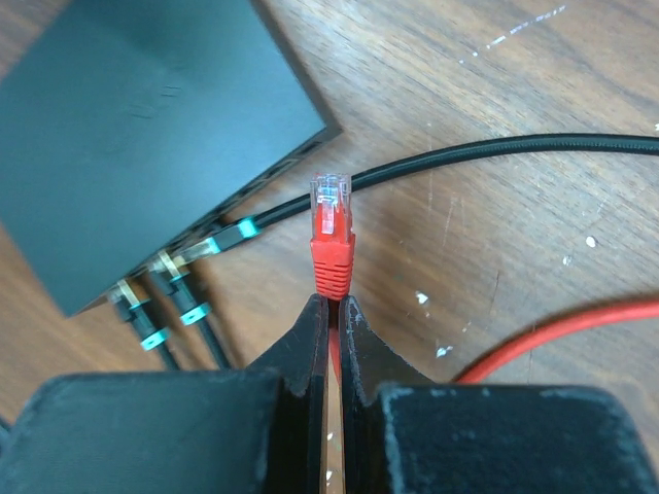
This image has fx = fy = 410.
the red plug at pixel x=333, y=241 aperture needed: 13mm.
